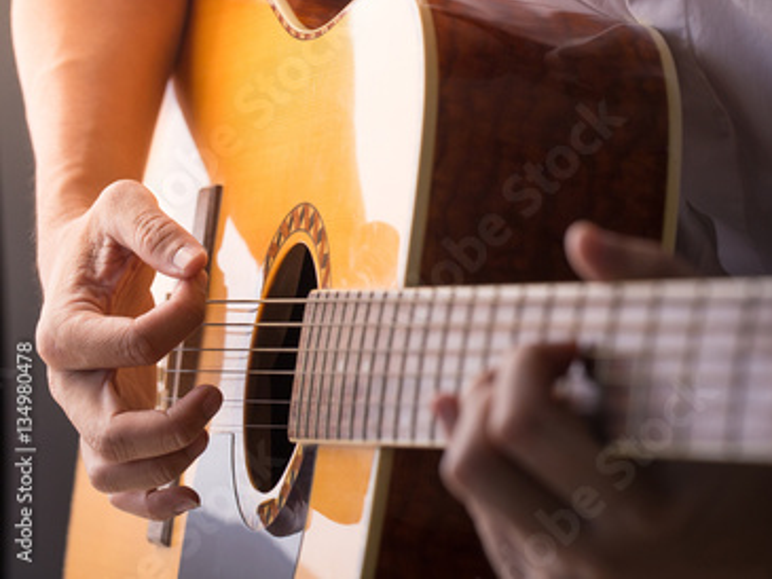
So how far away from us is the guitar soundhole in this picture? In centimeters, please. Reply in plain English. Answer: From the viewpoint of this photo, the guitar soundhole is 75.4 centimetres away.
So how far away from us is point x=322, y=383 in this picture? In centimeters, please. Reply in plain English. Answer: From the viewpoint of this photo, point x=322, y=383 is 68.3 centimetres away.
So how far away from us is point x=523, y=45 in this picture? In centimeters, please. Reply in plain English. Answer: From the viewpoint of this photo, point x=523, y=45 is 73.1 centimetres away.
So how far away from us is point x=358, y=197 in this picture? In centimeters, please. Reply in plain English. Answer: From the viewpoint of this photo, point x=358, y=197 is 72.2 centimetres away.
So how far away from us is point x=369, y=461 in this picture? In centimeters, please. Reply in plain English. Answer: From the viewpoint of this photo, point x=369, y=461 is 66.4 centimetres away.
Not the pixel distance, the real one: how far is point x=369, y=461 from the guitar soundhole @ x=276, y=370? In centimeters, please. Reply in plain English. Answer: Taking depth into account, point x=369, y=461 and the guitar soundhole @ x=276, y=370 are 10.7 centimetres apart.
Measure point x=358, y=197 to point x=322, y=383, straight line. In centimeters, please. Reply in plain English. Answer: The vector from point x=358, y=197 to point x=322, y=383 has a length of 8.6 centimetres.
